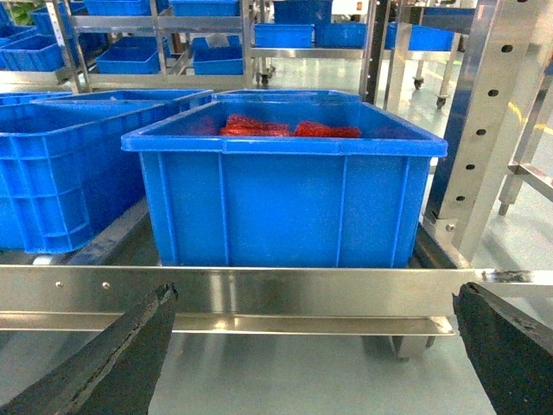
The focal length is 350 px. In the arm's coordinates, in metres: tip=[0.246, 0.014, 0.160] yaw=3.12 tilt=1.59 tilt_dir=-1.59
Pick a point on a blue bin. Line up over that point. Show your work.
Blue bin: pixel (235, 201)
Where the gripper would land: below the image
Offset right in the image ≈ -0.067 m
Offset up in the image ≈ 0.274 m
Image right, in the arm's axes = (cos(yaw), sin(yaw)) = (cos(3.12), sin(3.12)) = (-1.000, 0.022)
Image up, in the arm's axes = (-sin(yaw), cos(yaw)) = (-0.022, -1.000)
Move = offset right × image right + offset up × image up = -0.067 × (-1.000, 0.022) + 0.274 × (-0.022, -1.000) = (0.061, -0.275) m
Goal = tip + move = (0.246, 0.014) + (0.061, -0.275) = (0.307, -0.261) m
Distance to move = √(0.061² + (-0.275)²) = 0.282 m
Already lined up (within 0.02 m)? 0.282 ≥ 0.02, so no
